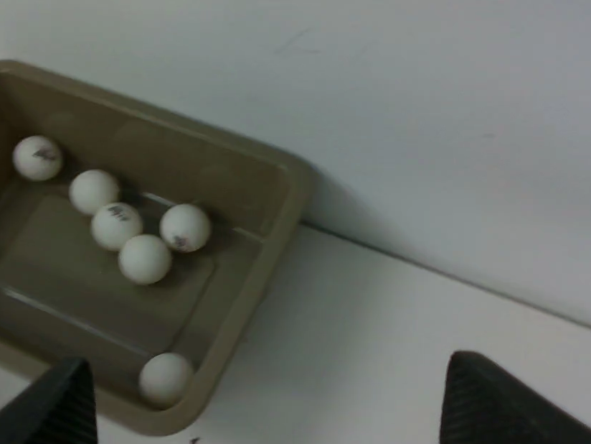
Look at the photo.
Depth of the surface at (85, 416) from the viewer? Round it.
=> approximately 11cm
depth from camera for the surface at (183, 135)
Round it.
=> approximately 49cm
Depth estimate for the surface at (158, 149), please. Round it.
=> approximately 52cm
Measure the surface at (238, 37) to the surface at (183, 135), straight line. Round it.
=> approximately 10cm
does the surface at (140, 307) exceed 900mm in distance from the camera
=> no
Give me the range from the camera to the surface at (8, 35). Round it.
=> approximately 52cm
